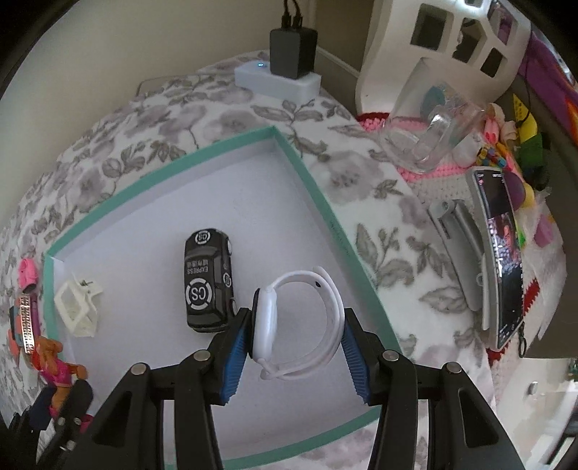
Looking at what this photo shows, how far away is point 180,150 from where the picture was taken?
0.204 meters

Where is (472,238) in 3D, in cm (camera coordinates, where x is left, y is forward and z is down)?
(-17.1, 16.1, -1.5)

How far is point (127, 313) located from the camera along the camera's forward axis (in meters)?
0.146

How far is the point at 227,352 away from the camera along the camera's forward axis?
0.079 metres

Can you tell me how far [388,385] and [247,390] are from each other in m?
0.108

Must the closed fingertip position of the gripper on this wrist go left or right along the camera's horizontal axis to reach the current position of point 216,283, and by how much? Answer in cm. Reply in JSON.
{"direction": "left", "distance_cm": 4.8}

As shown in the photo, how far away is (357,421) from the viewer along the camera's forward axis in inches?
4.25

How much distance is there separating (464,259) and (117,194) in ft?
1.080

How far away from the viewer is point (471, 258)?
0.166 m

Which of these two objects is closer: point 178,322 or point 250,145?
point 178,322

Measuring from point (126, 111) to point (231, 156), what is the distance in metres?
0.288

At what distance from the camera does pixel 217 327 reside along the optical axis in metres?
0.132

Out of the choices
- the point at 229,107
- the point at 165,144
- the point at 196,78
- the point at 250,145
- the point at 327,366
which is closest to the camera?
the point at 327,366

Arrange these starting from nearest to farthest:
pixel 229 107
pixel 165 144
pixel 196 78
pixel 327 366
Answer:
1. pixel 327 366
2. pixel 165 144
3. pixel 229 107
4. pixel 196 78

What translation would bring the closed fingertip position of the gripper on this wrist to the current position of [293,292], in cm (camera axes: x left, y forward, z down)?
(0.0, 2.7, -1.0)

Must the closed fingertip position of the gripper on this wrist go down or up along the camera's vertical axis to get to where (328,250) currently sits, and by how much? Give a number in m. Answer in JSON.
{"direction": "up", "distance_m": 0.040}

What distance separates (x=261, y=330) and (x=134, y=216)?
17.5cm

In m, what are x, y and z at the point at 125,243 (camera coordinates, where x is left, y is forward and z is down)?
(0.157, 0.166, -0.010)

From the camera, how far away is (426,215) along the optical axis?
183 millimetres

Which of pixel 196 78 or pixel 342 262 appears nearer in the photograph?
pixel 342 262

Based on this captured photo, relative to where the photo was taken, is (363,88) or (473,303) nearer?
(473,303)

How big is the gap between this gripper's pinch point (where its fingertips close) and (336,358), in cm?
4.8

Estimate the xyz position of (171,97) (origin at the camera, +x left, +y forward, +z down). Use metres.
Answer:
(0.191, 0.245, -0.246)

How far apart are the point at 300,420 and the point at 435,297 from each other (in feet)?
0.475

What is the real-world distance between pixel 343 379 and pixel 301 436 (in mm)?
55

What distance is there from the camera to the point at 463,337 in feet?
0.477

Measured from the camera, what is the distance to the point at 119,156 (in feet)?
0.675
